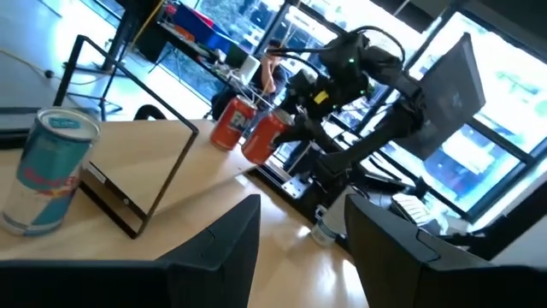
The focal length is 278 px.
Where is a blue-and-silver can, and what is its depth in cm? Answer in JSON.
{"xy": [49, 171], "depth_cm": 25.8}
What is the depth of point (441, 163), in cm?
330.2
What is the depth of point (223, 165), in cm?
58.6
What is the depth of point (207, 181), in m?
0.50
